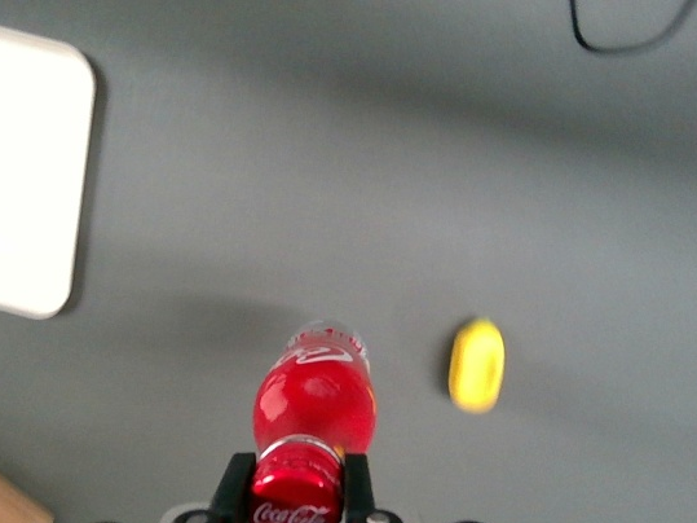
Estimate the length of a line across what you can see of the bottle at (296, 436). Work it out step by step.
Physical size ≈ 4.3 cm
Endpoints: (255, 435), (370, 440)
Size in pixels = √((370 - 255)² + (440 - 435)²) = 115 px
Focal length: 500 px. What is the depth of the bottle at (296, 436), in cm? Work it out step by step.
Distance from the camera = focal length × physical size / size in pixels = 500 × 4.3 / 115 = 18.7 cm
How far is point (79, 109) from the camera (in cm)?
47.2
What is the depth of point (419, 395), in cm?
52.6
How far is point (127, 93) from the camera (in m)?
0.469
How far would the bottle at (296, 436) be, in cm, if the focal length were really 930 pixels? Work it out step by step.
Distance from the camera = focal length × physical size / size in pixels = 930 × 4.3 / 115 = 34.8 cm
